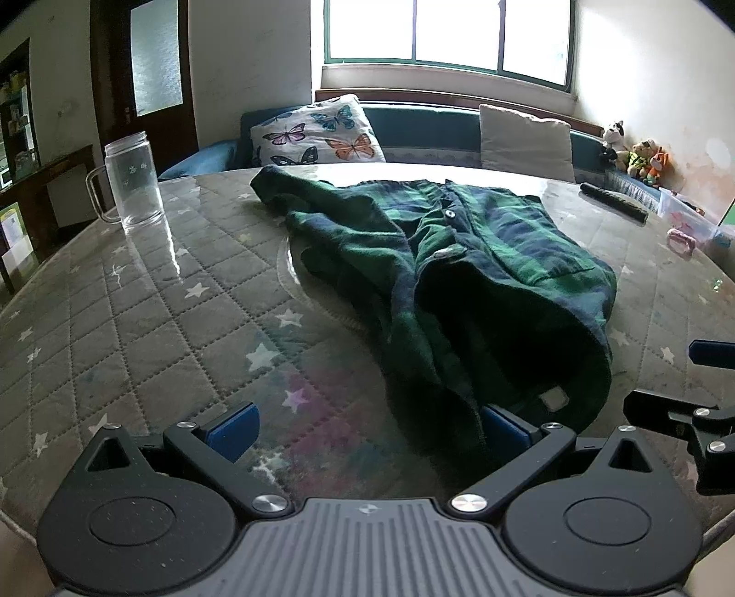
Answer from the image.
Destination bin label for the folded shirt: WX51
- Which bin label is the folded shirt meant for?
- The folded shirt is meant for the bin labelled WX51.
- does the butterfly pillow at pixel (x=317, y=133) sit closer to the lens than the quilted star-pattern tabletop at pixel (x=161, y=331) does
- no
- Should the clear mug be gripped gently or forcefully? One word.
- Gently
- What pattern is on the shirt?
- Green and navy plaid
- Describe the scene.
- A crumpled shirt lies on a large covered table, with a clear mug standing to the left and black gripper parts in the foreground. Behind the table are a blue sofa with two cushions and a bright window. A few plush toys sit together on the right.
